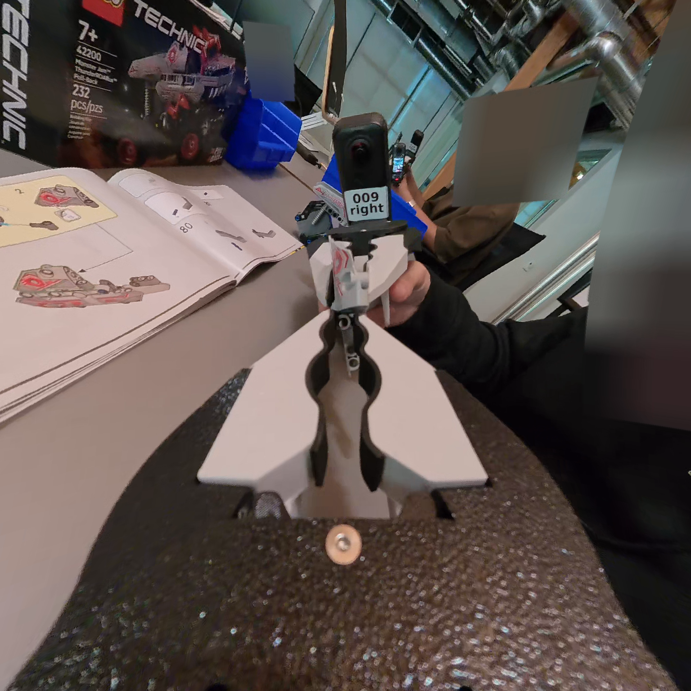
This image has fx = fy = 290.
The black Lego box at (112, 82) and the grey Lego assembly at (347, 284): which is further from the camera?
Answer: The black Lego box.
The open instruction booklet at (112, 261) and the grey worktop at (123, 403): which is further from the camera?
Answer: The open instruction booklet.
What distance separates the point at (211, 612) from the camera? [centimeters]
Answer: 4.3 cm.
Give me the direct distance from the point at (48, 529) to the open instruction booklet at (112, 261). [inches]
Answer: 5.9 in.
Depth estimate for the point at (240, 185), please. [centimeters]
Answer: 42.7 cm.
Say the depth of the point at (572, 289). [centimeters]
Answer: 76.7 cm.
